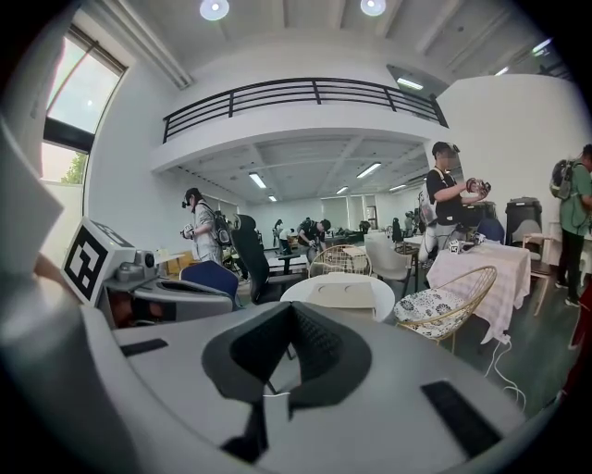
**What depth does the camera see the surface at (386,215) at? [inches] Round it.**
210 in

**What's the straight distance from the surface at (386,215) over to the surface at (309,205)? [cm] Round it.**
335 cm

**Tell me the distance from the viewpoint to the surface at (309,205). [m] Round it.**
5.35 m

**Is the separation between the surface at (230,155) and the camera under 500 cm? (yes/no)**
yes

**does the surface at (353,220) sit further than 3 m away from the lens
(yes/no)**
yes

